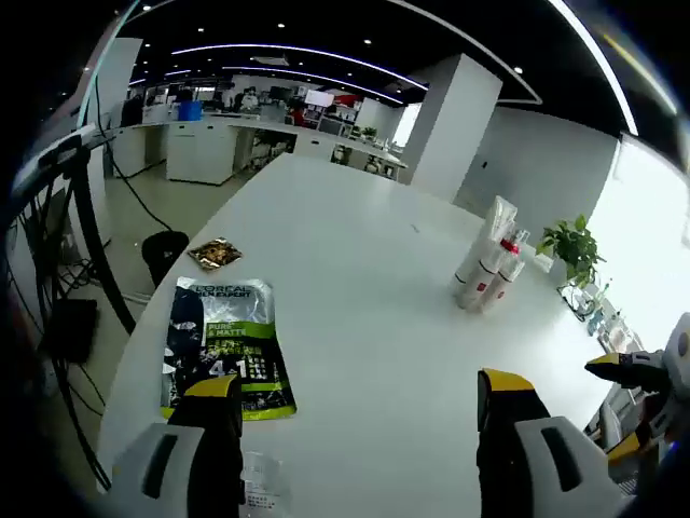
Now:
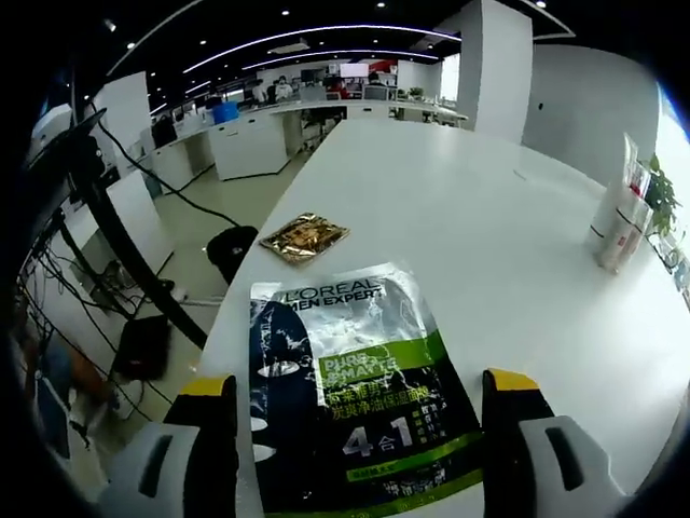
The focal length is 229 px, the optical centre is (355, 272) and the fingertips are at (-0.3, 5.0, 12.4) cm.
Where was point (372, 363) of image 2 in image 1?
[233, 329]
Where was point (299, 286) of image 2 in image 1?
[205, 283]
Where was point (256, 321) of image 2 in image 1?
[176, 298]
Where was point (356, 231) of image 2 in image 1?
[251, 255]
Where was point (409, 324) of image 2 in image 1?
[260, 315]
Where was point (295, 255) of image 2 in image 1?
[207, 265]
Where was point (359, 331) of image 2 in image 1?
[231, 313]
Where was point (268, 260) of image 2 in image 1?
[191, 264]
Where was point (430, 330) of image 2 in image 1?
[270, 321]
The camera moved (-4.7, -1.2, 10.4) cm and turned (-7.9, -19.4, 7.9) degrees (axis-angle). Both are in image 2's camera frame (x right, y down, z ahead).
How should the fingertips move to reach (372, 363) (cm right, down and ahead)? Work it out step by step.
Match in image 1: (233, 329)
Lens distortion: too large to triangulate
Estimated depth ≈ 11.5 cm
Right of the camera ≈ 0.9 cm
Down from the camera ≈ 4.9 cm
From the fingertips = (right, down, depth) - fingertips = (0.9, 4.9, 11.5) - (-0.3, 5.0, 12.4) = (1.2, -0.1, -0.9) cm
Would closing now pinch that exact spot? yes
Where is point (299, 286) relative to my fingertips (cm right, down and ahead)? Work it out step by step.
Match in image 1: (205, 283)
Lens distortion: too large to triangulate
Estimated depth ≈ 15.7 cm
Right of the camera ≈ -4.0 cm
Down from the camera ≈ 1.0 cm
From the fingertips = (right, down, depth) - fingertips = (-4.0, 1.0, 15.7) - (-0.3, 5.0, 12.4) = (-3.7, -4.0, 3.3) cm
Would closing now pinch that exact spot? no
